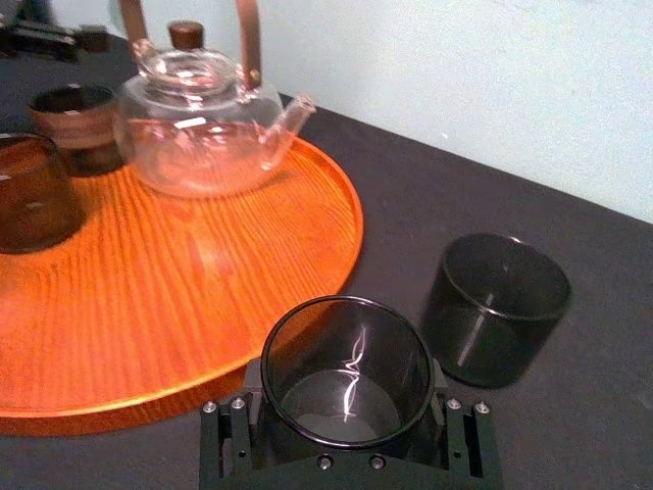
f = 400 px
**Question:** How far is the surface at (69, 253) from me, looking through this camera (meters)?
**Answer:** roughly 0.282 metres

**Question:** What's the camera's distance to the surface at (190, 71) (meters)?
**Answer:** roughly 0.303 metres

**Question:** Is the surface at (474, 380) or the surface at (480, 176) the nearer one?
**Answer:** the surface at (474, 380)

